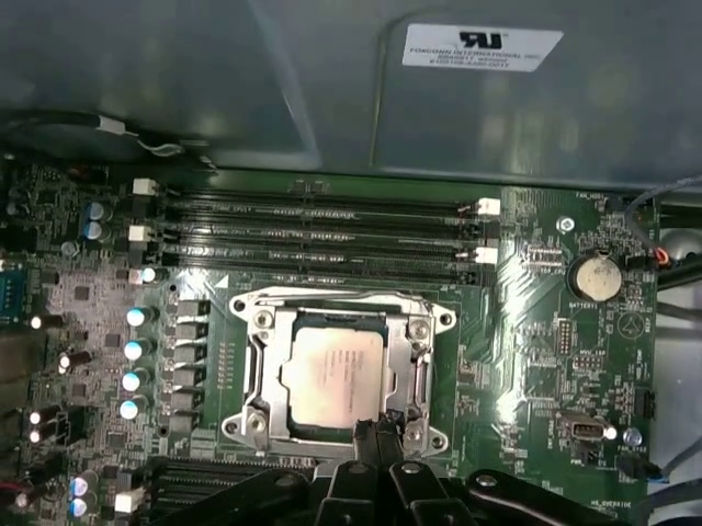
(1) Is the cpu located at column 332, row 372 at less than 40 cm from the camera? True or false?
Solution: True
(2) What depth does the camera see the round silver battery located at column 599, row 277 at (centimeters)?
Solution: 19.4
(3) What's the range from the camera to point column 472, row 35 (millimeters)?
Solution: 87
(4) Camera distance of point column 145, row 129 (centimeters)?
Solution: 16.8
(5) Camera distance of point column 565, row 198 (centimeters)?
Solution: 20.1
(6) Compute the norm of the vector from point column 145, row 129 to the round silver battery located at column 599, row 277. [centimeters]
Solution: 20.2
